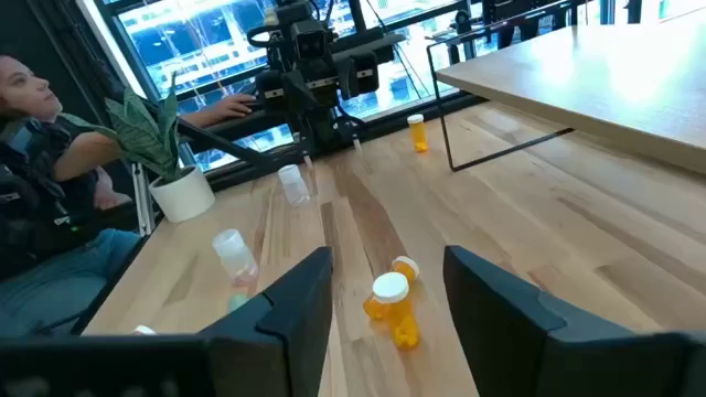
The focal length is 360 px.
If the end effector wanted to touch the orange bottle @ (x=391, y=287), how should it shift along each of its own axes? 1.2 cm to the right, 9.8 cm down, 13.0 cm forward
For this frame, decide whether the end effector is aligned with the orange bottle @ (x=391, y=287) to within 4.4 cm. nope
